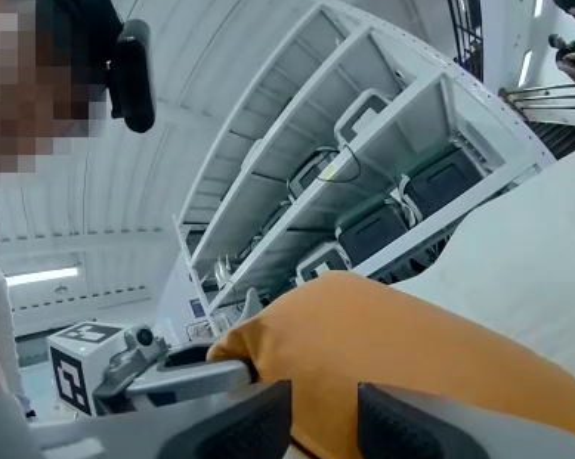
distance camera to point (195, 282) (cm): 171.5
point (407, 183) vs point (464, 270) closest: point (464, 270)
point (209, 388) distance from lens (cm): 13.2
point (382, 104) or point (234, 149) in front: point (382, 104)
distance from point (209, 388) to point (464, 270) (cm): 37.0
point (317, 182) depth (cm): 92.4
